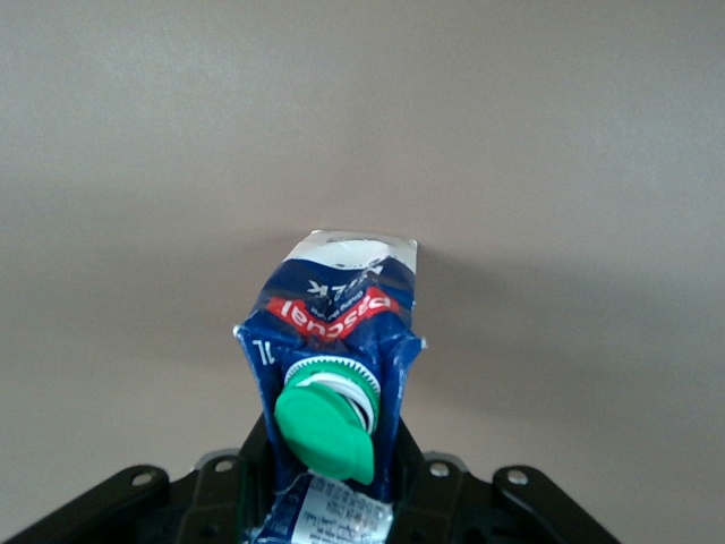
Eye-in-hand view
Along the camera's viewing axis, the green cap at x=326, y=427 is 0.12m out.
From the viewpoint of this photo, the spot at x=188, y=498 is 0.11m away.
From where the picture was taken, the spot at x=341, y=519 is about 0.12m away.
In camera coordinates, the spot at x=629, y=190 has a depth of 0.29m.
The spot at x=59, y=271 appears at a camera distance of 0.33m.
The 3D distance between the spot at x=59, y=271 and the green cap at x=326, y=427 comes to 0.31m.
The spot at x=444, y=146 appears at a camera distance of 0.29m.
